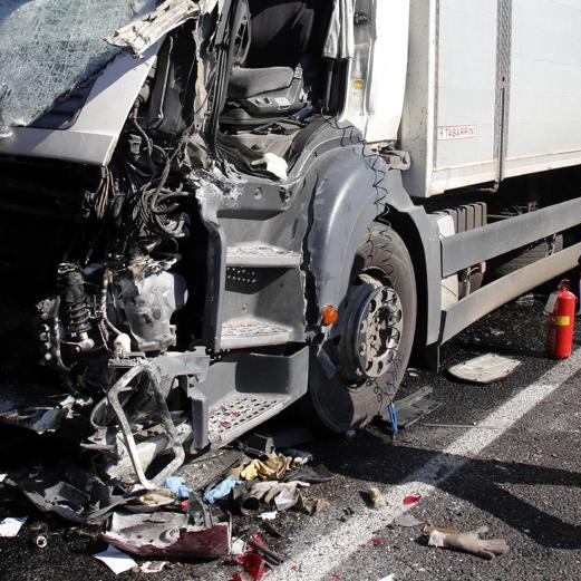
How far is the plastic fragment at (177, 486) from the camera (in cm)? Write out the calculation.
Edges: (166, 478), (190, 494)
Real size ≈ 11.2 cm
Size in the image = √((190 − 166)² + (494 − 478)²) = 29 px
Focal length ≈ 920 px
Distance from the camera = focal length × real size / size in the image = 920 × 11.2 / 29 = 355.3 cm
